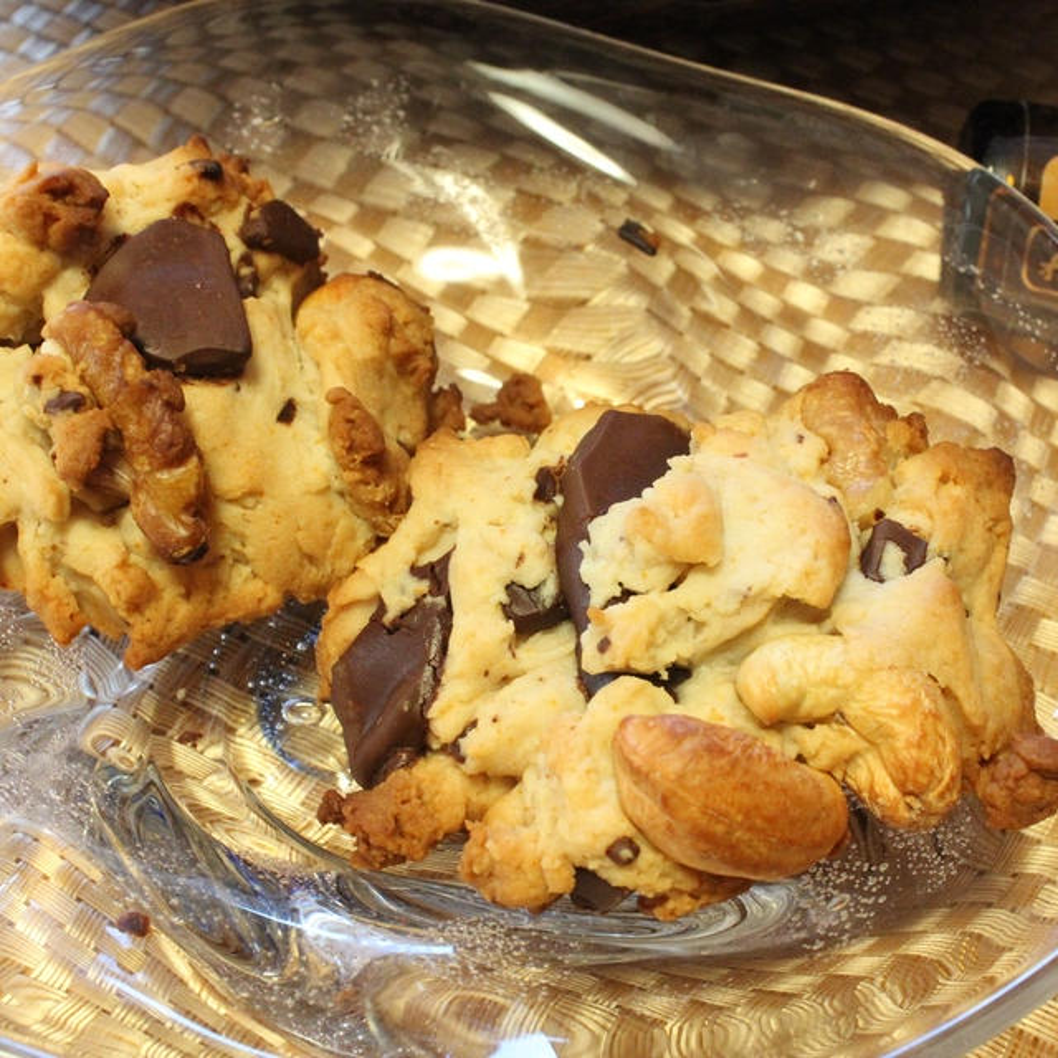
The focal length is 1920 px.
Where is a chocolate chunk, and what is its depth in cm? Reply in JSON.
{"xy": [602, 486], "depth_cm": 17.7}
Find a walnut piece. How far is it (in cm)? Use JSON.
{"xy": [141, 427], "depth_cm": 17.4}
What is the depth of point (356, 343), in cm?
19.3
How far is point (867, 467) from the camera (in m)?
0.179
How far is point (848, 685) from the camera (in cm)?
16.4
